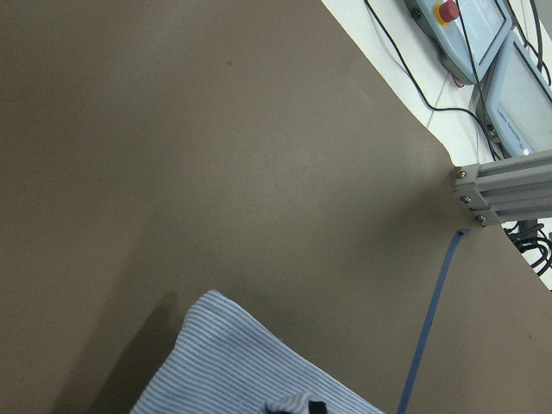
> Depth ordering question: the spot at 435,82 in front of the spot at 110,109 relative to the camera? Return a boolean.
False
> How far into the scene is the spot at 373,119, counting from the camera? Report lengths in cm. No need to be exact.
36 cm.
> Which has more distance from the camera: the spot at 211,167 or the spot at 473,188?
The spot at 473,188.
> The spot at 47,183 — depth? Report lengths in cm. No need to be exact.
20 cm.
> Give me the direct distance from the spot at 357,214 to the spot at 435,82. Report lengths in cm. No need to be exact.
39 cm.
> How far does the camera sit from the spot at 357,214? Report lengths in cm. No need to be exact.
33 cm.
